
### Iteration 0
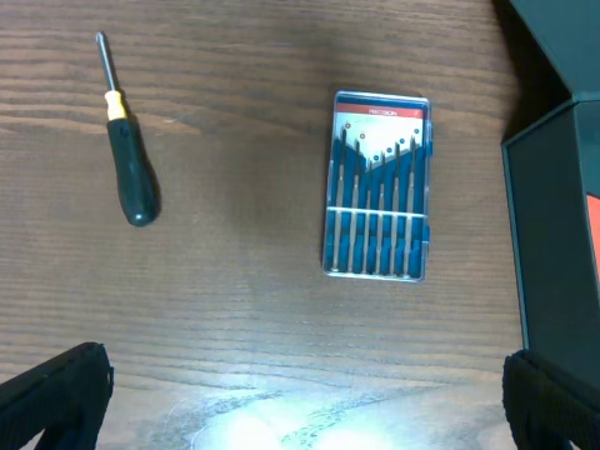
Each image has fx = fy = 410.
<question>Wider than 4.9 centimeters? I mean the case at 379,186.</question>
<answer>yes</answer>

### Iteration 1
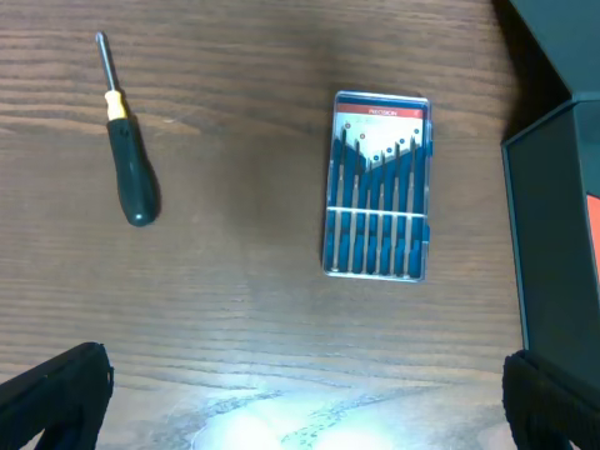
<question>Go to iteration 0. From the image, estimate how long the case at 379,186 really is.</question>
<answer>13.5 centimeters</answer>
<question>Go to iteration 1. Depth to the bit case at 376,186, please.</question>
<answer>28.9 centimeters</answer>
